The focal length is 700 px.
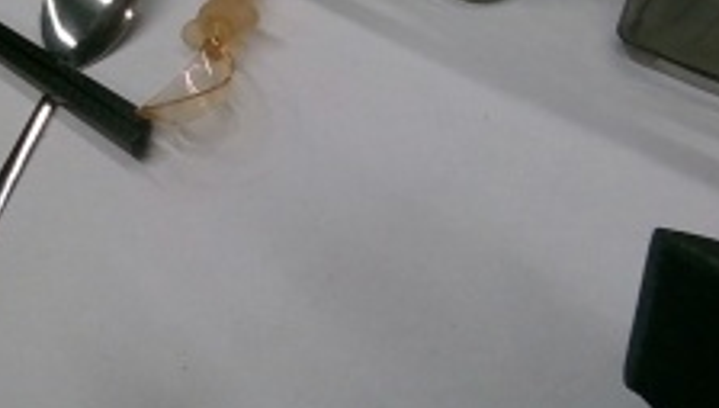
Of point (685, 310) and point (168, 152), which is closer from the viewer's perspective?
point (685, 310)

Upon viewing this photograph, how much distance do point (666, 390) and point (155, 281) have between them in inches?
4.48

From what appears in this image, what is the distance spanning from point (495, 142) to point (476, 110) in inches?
0.52

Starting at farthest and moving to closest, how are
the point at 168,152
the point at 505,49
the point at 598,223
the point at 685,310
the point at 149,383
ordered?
the point at 505,49, the point at 168,152, the point at 598,223, the point at 149,383, the point at 685,310

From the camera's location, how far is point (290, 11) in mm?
237

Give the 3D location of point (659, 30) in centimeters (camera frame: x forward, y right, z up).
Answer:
(20.3, 7.9, 4.6)

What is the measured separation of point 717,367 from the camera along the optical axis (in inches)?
3.22

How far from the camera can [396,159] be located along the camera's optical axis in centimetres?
18.9

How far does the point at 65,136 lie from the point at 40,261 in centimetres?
4.8

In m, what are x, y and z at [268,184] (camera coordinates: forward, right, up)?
(0.184, -0.025, 0.005)

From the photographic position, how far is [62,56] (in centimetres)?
22.0

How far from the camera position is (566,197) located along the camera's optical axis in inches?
7.01

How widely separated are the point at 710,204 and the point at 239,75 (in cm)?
13.0

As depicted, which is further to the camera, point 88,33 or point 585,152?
point 88,33

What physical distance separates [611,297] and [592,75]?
0.242ft

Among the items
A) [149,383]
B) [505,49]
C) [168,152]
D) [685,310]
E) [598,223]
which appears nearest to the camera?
[685,310]

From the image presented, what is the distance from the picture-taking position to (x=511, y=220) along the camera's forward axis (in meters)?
0.174

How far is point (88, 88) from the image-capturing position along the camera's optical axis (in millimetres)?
201

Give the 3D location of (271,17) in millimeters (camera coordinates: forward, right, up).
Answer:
(235, -30, 63)

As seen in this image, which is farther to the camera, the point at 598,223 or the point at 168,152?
the point at 168,152

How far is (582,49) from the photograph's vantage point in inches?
8.45

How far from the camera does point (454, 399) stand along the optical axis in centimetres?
14.4

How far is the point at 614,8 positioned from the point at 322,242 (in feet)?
0.403
